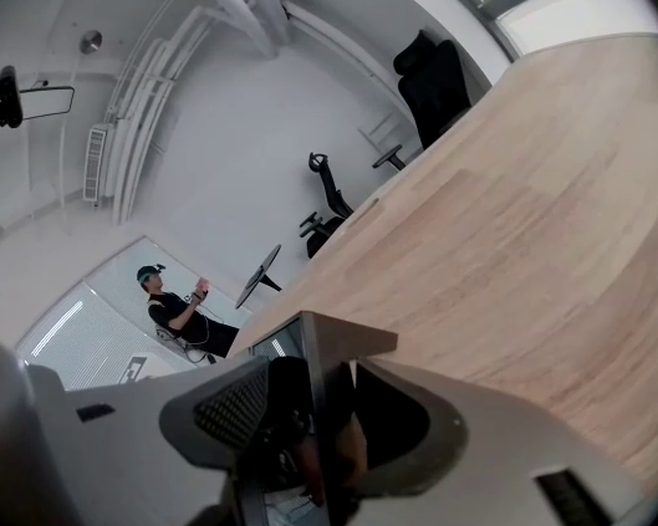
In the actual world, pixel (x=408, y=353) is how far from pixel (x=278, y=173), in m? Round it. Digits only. 2.1
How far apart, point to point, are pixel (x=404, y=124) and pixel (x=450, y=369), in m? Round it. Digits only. 2.1
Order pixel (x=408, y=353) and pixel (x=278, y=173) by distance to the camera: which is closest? pixel (x=408, y=353)
